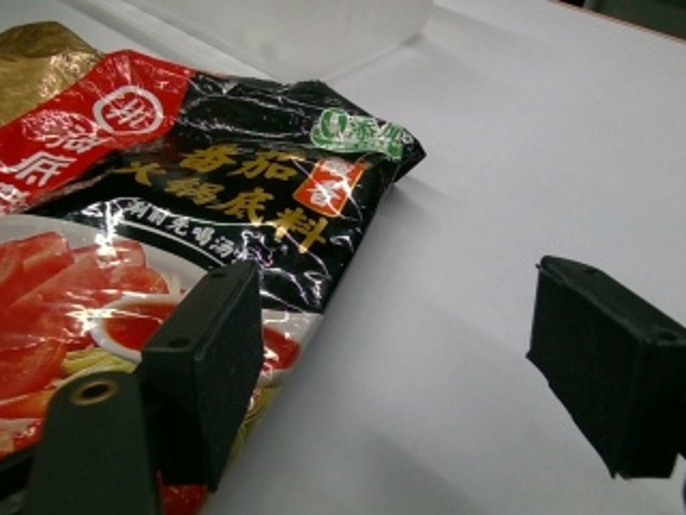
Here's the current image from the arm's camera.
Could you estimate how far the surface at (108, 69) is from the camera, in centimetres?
About 20 cm.
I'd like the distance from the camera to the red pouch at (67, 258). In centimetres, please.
About 13 cm.
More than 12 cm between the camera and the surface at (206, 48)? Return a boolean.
True
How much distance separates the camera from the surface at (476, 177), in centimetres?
About 22 cm.
